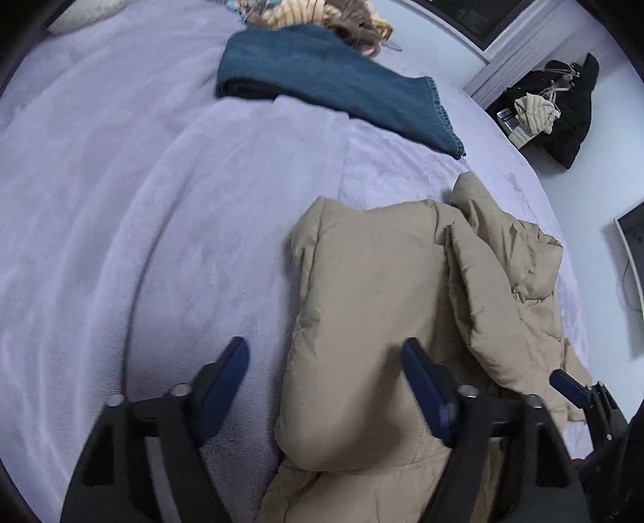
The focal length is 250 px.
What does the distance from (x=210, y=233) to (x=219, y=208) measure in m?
0.022

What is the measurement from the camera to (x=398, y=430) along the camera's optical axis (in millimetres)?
127

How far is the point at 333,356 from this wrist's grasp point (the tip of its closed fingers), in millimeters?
13

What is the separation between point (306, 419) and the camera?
0.114m

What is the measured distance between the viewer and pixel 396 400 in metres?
0.135

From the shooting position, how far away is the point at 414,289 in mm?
170

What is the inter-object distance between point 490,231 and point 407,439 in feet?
0.753

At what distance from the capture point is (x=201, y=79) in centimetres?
22.3

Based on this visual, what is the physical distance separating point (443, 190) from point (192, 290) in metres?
0.339

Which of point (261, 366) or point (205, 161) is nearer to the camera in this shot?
point (261, 366)

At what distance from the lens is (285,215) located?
19.4cm

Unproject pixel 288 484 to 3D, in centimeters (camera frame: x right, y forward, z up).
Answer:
(-2.1, 10.9, -12.5)

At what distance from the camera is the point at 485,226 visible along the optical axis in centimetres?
23.6

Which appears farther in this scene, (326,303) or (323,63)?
(323,63)

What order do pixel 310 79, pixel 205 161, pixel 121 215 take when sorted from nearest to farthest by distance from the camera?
pixel 121 215 → pixel 205 161 → pixel 310 79

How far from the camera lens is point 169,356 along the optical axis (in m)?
0.121

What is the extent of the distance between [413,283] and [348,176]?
0.466ft

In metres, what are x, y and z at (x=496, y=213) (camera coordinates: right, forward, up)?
(0.213, 0.247, 0.075)

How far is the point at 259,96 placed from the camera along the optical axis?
0.251 meters

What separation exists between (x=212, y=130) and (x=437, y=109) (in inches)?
17.32

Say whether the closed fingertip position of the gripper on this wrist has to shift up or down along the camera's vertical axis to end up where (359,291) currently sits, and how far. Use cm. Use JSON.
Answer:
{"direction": "up", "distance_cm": 2.4}

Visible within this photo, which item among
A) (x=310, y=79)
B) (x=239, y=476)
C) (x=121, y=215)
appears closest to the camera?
(x=239, y=476)

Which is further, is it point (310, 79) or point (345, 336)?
point (310, 79)

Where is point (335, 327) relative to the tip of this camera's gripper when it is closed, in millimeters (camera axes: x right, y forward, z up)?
(7, 10, 5)

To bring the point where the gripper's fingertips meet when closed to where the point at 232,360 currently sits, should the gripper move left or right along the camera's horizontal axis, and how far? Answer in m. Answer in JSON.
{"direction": "left", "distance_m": 0.036}

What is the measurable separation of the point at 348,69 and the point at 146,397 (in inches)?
19.76

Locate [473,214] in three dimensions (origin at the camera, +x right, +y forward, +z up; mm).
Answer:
(172, 243, 69)
